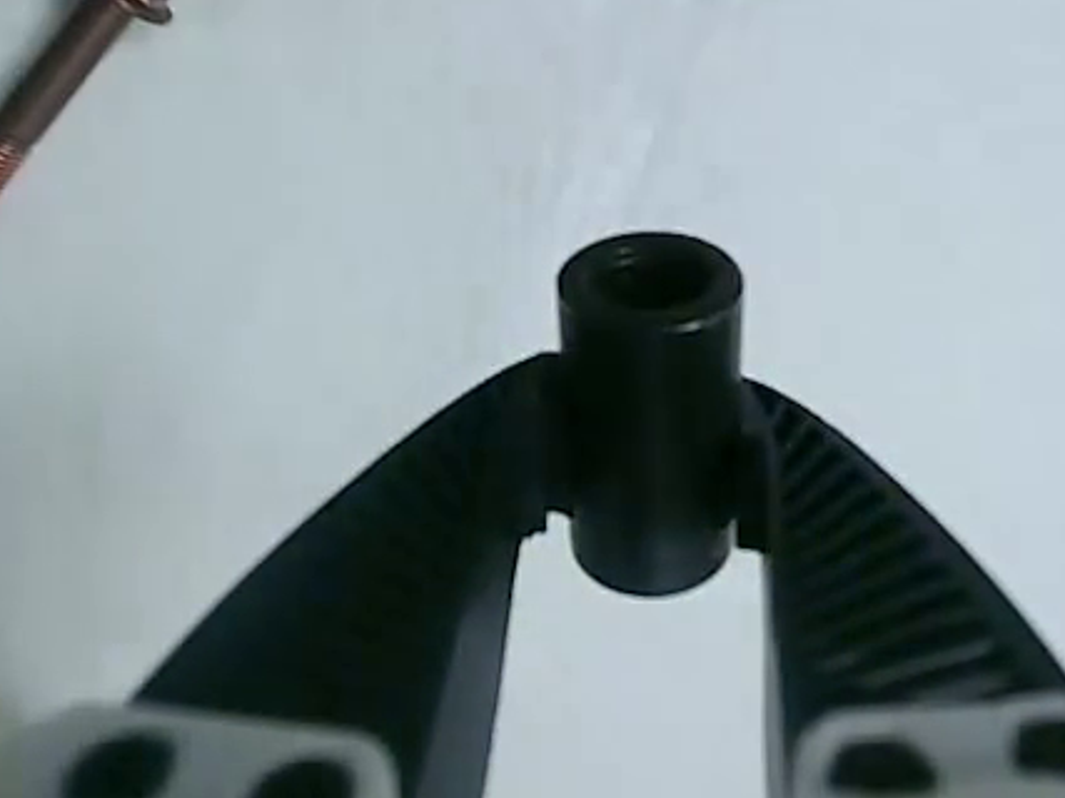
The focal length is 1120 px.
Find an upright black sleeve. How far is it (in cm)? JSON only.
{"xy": [649, 357], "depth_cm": 11.3}
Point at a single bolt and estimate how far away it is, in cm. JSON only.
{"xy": [46, 96], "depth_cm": 22.1}
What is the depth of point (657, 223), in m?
0.256
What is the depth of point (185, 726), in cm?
7.7
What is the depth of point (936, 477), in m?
0.281
